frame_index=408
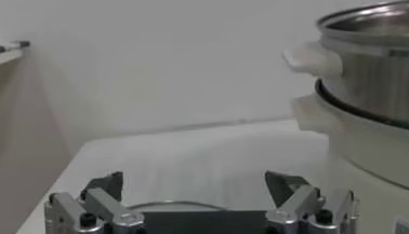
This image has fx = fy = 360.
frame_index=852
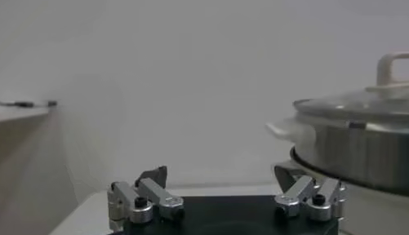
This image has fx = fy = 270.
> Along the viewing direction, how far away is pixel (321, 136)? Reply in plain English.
Along the camera's viewing axis, pixel (321, 136) is 11.3 inches out.
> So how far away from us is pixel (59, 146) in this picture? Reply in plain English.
Judging by eye, pixel (59, 146) is 25.8 inches from the camera.
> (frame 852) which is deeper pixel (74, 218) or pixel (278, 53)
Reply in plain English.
Of pixel (74, 218) and pixel (278, 53), the one with the larger depth is pixel (278, 53).
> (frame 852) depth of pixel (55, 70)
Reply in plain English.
The range from the camera to pixel (55, 70) is 25.1 inches.
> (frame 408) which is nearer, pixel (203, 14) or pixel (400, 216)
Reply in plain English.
Comparing pixel (203, 14) with pixel (400, 216), the nearer to the camera is pixel (400, 216).
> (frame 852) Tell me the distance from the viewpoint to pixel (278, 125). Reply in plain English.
Measured from the camera, pixel (278, 125) is 13.1 inches away.
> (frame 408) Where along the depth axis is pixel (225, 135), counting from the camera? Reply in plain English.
Pixel (225, 135) lies at roughly 26.5 inches from the camera.
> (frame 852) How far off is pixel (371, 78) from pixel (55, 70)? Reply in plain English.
Pixel (55, 70) and pixel (371, 78) sit about 30.0 inches from each other.
